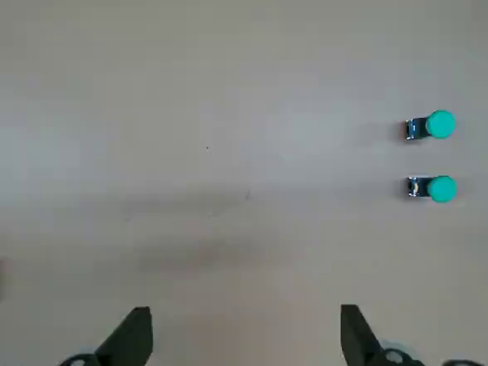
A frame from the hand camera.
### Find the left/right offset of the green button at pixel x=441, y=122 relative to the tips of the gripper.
Right 9.5in

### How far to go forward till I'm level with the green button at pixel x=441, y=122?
11.3in

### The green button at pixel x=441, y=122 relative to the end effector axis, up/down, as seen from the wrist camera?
Up 4.7in

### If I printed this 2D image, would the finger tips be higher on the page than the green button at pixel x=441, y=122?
No

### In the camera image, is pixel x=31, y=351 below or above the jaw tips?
Below

